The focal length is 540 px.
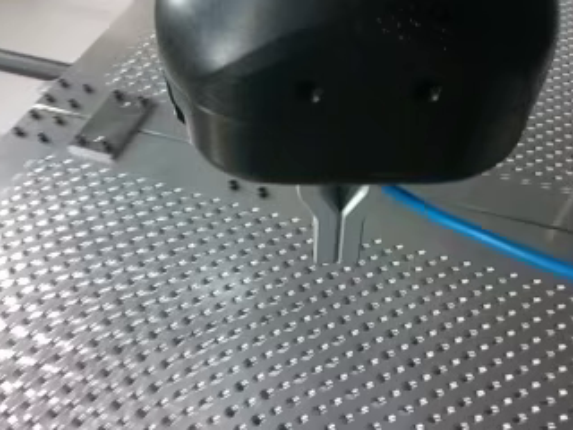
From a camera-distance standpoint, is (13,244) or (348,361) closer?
(348,361)

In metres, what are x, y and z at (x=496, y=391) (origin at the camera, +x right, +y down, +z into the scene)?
(0.158, 0.132, 0.403)

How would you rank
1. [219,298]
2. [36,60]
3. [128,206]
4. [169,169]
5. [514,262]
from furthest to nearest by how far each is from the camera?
[36,60] > [169,169] > [128,206] > [514,262] > [219,298]

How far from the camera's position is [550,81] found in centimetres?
66.5

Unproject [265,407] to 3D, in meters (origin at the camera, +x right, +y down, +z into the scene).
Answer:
(-0.015, 0.140, 0.393)

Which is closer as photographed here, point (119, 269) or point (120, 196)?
point (119, 269)

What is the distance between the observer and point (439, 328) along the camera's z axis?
1.451 feet

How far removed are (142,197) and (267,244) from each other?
5.26 inches

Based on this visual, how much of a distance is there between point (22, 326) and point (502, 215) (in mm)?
434

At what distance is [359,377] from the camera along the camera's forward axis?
1.344 ft

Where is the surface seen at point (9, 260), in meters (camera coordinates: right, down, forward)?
(-0.240, 0.040, 0.476)

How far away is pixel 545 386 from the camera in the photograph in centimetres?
40.7

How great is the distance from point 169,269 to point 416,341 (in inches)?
8.52

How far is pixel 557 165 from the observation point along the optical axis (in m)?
0.57

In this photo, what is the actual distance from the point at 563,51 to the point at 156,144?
0.53 m

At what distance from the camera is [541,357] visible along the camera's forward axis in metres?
0.42

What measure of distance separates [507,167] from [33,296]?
468 mm

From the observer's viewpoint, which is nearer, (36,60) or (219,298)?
(219,298)

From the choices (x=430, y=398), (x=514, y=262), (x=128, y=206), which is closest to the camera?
(x=430, y=398)

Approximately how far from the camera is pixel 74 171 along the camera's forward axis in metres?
0.55

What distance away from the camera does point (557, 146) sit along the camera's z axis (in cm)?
58.8

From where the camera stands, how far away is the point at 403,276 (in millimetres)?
474
